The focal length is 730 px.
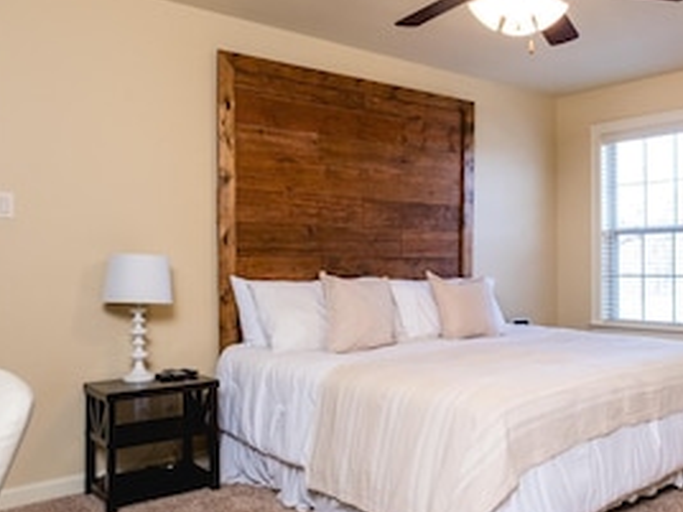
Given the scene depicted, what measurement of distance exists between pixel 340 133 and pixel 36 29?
64.8 inches

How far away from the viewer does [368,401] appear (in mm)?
2932

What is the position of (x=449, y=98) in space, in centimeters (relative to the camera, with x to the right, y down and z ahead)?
(78, -111, 511)

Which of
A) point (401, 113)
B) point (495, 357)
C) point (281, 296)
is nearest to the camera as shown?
point (495, 357)

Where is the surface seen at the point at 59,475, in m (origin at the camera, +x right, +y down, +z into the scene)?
(-1.30, 1.06, 3.89)

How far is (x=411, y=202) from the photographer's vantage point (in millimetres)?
4926

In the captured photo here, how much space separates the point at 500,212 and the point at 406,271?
104 centimetres

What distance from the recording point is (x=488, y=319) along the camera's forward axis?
4257mm

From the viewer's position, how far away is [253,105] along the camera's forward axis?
4.36 m

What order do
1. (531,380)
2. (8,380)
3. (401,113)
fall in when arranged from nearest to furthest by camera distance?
(8,380), (531,380), (401,113)

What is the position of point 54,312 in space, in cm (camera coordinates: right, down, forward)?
(-131, 27, 387)

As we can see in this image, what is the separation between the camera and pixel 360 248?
471 centimetres

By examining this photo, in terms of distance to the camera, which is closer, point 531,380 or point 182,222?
point 531,380

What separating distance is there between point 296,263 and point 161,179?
874 millimetres

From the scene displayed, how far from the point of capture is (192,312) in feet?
13.9

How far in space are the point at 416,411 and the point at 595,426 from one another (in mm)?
732

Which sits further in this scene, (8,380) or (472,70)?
(472,70)

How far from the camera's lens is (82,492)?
391 centimetres

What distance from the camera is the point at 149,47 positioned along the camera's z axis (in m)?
4.11

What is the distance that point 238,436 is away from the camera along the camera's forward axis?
3.84 meters

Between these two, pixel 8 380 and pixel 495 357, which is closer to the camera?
pixel 8 380

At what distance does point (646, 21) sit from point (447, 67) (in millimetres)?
1558

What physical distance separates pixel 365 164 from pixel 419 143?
463 mm
